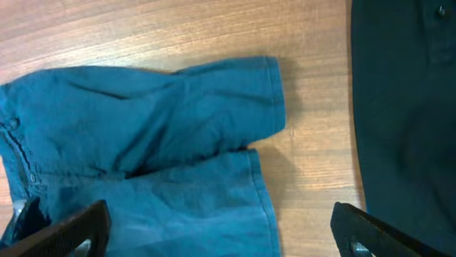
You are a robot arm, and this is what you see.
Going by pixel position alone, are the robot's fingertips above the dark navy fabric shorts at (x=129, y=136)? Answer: No.
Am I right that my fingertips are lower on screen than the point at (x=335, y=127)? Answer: Yes.
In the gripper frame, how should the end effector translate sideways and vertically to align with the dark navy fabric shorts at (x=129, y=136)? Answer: Shift 6 inches left and 3 inches down.
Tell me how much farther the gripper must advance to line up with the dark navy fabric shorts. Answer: 9 inches along the approach axis.
